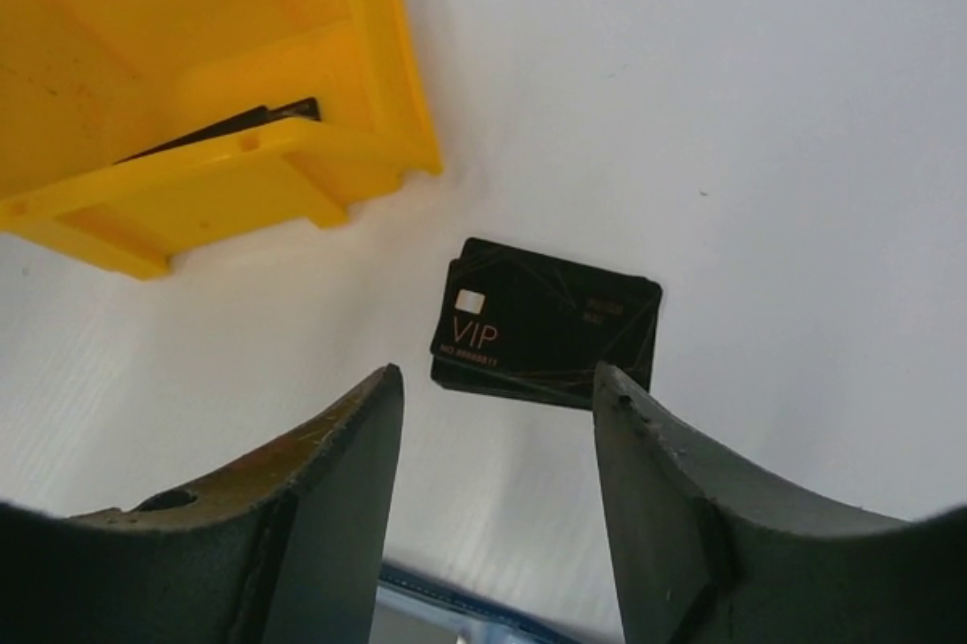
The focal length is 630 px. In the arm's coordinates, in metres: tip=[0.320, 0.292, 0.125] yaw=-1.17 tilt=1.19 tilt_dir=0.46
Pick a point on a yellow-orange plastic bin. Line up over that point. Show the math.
Yellow-orange plastic bin: pixel (148, 29)
Where the gripper would land: (544, 428)
Error right in the image ≈ -0.180 m
Error up in the image ≈ 0.182 m
Image right, in the arm's axes = (cos(yaw), sin(yaw)) = (cos(-1.17), sin(-1.17)) = (0.390, -0.921)
Image up, in the arm's axes = (-sin(yaw), cos(yaw)) = (0.921, 0.390)
Move = error right × image right + error up × image up = -0.180 × (0.390, -0.921) + 0.182 × (0.921, 0.390) = (0.097, 0.237) m
Target = tip + move = (0.320, 0.292) + (0.097, 0.237) = (0.417, 0.529) m
Length of the move = √(0.097² + 0.237²) = 0.256 m
Lined up before the move (within 0.02 m)? 0.256 ≥ 0.02, so no
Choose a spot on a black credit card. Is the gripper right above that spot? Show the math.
Black credit card: pixel (530, 322)
Where the gripper would land: (544, 428)
Error right in the image ≈ -0.005 m
Error up in the image ≈ 0.043 m
Image right, in the arm's axes = (cos(yaw), sin(yaw)) = (cos(-1.17), sin(-1.17)) = (0.390, -0.921)
Image up, in the arm's axes = (-sin(yaw), cos(yaw)) = (0.921, 0.390)
Move = error right × image right + error up × image up = -0.005 × (0.390, -0.921) + 0.043 × (0.921, 0.390) = (0.038, 0.021) m
Target = tip + move = (0.320, 0.292) + (0.038, 0.021) = (0.358, 0.313) m
Length of the move = √(0.038² + 0.021²) = 0.043 m
Lined up (within 0.02 m)? 0.043 ≥ 0.02, so no
